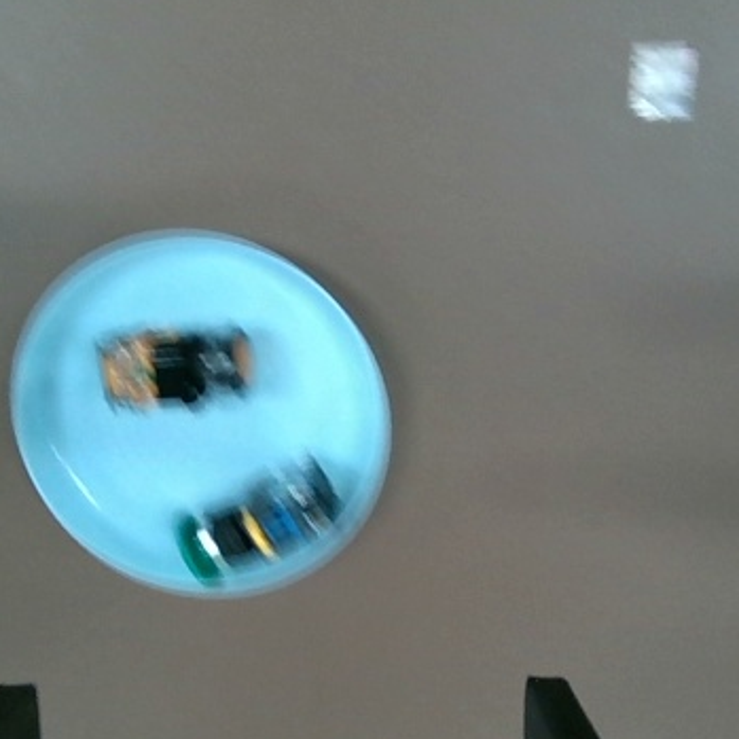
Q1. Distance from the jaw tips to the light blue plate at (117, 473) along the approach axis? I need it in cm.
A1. Around 26.4 cm.

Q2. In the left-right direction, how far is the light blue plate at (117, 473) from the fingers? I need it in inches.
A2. 4.2 in to the left.

